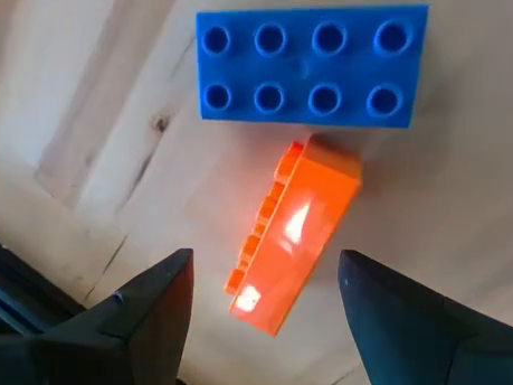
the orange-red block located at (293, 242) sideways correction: 0.007 m right
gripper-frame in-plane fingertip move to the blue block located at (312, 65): 0.010 m right; 0.057 m up
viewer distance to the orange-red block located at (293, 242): 0.120 m
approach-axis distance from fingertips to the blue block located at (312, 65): 0.011 m
